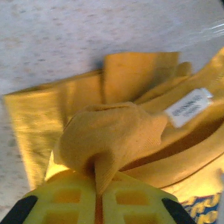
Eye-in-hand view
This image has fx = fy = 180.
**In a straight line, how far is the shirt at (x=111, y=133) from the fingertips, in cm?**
It measures 2.6 cm.

